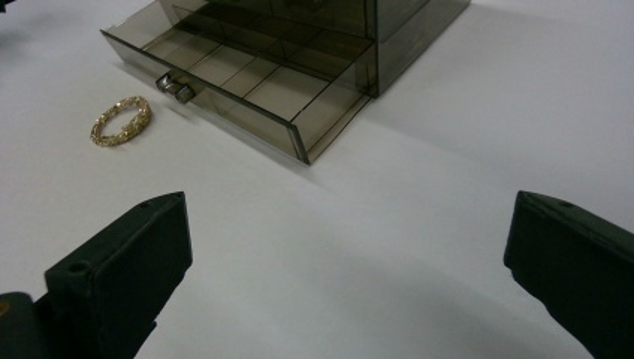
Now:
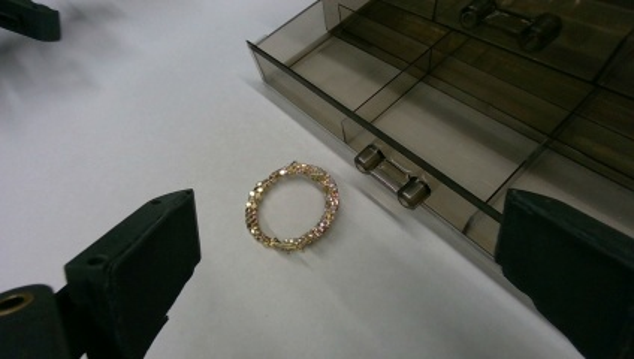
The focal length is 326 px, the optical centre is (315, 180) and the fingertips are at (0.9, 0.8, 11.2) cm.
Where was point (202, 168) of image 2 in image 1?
[69, 115]
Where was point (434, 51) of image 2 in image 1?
[227, 24]
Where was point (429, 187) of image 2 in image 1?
[194, 90]
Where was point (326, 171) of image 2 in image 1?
[145, 98]
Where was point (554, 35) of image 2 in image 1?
out of view
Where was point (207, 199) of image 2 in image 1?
[69, 131]
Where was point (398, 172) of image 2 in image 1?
[179, 86]
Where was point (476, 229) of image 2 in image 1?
[230, 113]
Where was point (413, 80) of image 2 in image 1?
[214, 43]
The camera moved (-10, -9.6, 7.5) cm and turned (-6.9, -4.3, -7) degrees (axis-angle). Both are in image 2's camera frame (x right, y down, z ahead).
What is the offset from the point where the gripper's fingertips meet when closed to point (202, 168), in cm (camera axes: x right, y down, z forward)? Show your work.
In image 1: (69, 115)
Lens distortion: small
With the camera's turn undone = (69, 115) rotated by (6.9, 4.3, 7) degrees = (109, 50)
Disparity in y = 50 - 168 = -118 px
Pixels from centre = 50 - 180 = -130 px
Depth = (focal length * move down - pixels from centre * move ahead) / disparity = (326 * (-9.6) - (-130) * 7.5) / (-118) = (-3129.6 - (-975)) / (-118) = -2154.6 / (-118) = 18.3 cm
Right of the camera = (x - centre x) * depth / focal length = (202 - 315) * 18.3 / 326 = -6.3 cm
Down from the camera = (y - centre y) * depth / focal length = (168 - 180) * 18.3 / 326 = -0.7 cm
Offset = (right, down, depth) - fingertips = (-6.3, -0.7, 18.3) - (0.9, 0.8, 11.2) = (-7.2, -1.5, 7.1) cm
Would closing now pinch that exact spot? no
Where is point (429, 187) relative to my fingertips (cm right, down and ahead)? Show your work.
In image 1: (194, 90)
Lens distortion: small
With the camera's turn undone = (194, 90) rotated by (6.9, 4.3, 7) degrees = (231, 36)
Disparity in x = 231 - 429 = -198 px
Pixels from centre = 231 - 315 = -84 px
Depth = (focal length * move right - pixels from centre * move ahead) / disparity = (326 * (-10) - (-84) * 7.5) / (-198) = (-3260 - (-630)) / (-198) = -2630 / (-198) = 13.3 cm
Right of the camera = (x - centre x) * depth / focal length = (429 - 315) * 13.3 / 326 = 4.7 cm
Down from the camera = (y - centre y) * depth / focal length = (187 - 180) * 13.3 / 326 = 0.3 cm
Offset = (right, down, depth) - fingertips = (4.7, 0.3, 13.3) - (0.9, 0.8, 11.2) = (3.8, -0.5, 2.1) cm
Would closing now pinch that exact spot? no
